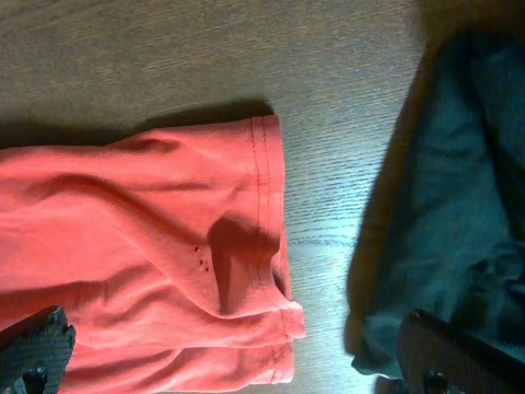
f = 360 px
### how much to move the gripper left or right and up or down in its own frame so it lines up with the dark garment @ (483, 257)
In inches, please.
Right by 5.9 in and down by 2.0 in

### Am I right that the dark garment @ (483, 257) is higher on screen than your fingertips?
Yes

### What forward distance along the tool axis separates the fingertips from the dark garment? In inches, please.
4.1 in

